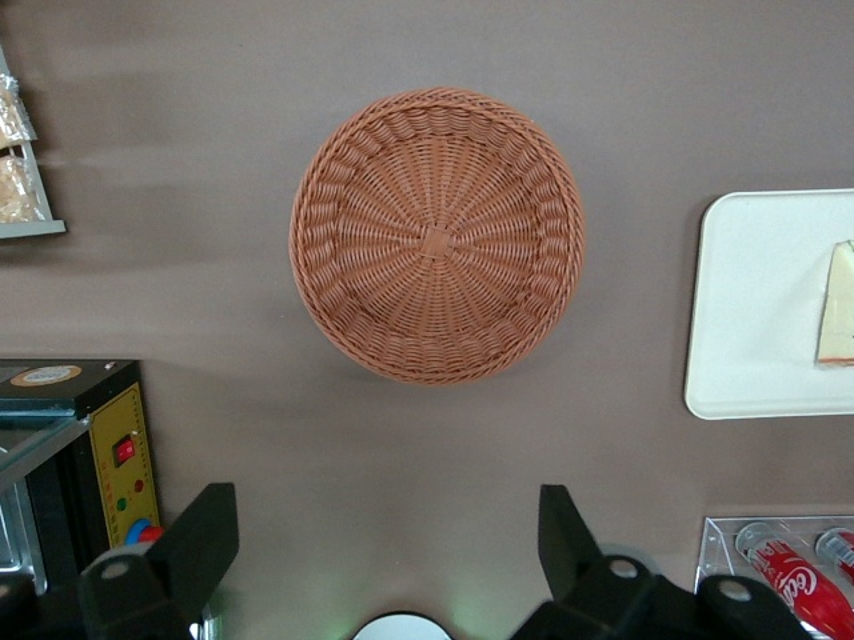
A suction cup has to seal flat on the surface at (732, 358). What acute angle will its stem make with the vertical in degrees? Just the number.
0
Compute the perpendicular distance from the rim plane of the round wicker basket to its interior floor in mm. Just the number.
45
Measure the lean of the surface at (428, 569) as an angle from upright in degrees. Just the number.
90
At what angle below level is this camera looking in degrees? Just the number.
76
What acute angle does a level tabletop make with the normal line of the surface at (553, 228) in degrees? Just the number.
33
